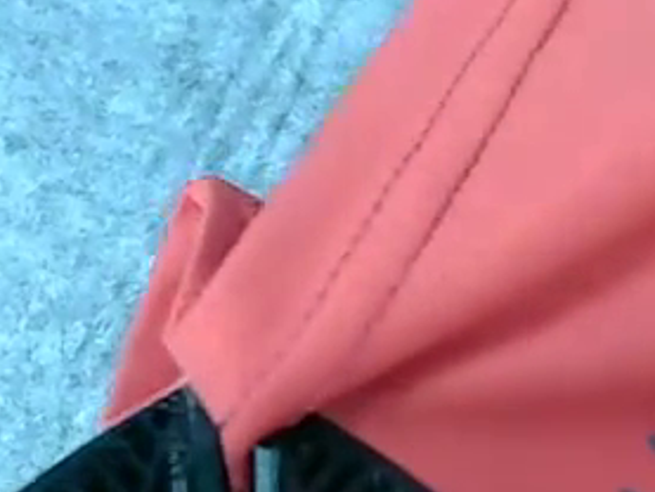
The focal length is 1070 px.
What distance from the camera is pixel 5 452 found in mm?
212

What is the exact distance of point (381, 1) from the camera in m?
0.195

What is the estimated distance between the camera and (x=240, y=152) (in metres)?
0.200

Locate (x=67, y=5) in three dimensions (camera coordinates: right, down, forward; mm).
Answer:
(-48, -44, 196)

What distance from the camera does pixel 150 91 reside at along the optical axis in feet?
0.652

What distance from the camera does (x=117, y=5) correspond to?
0.196 meters

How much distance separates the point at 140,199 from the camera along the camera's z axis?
203 millimetres

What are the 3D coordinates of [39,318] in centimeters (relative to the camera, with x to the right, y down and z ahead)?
(-5.6, 1.4, 20.7)

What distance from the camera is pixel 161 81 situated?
7.81 inches

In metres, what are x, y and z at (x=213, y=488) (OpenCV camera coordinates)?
(-0.013, 0.027, 0.121)

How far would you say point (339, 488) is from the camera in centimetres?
11.1

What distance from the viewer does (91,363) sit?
0.209m
